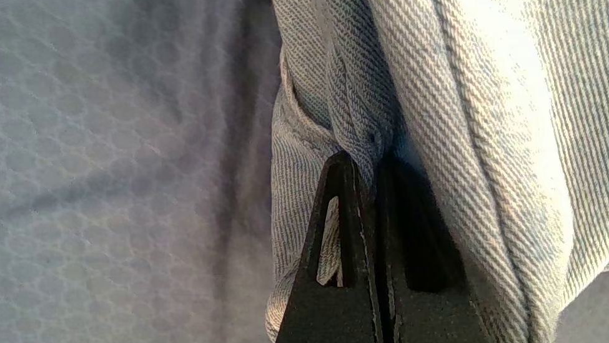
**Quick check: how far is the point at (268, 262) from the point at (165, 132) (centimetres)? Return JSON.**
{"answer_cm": 5.8}

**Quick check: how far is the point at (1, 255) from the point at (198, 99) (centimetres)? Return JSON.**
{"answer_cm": 7.0}

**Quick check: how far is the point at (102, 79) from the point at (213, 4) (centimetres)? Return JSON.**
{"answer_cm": 3.8}

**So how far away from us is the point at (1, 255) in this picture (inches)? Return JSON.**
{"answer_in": 4.6}

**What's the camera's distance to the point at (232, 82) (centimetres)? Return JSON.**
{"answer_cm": 12.7}

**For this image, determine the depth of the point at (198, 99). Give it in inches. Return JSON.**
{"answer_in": 4.9}

